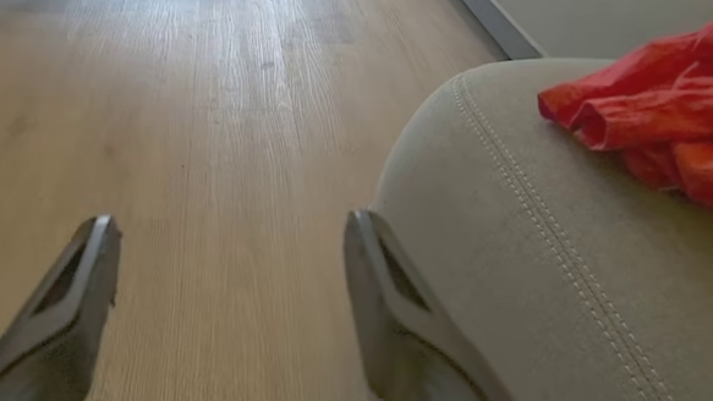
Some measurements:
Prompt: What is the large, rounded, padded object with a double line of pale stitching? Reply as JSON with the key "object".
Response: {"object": "seat"}

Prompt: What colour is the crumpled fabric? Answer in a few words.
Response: Bright red

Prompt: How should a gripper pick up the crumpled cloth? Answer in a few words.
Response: Pinch a raised fold and lift

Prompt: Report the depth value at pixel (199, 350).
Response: 65.2 cm

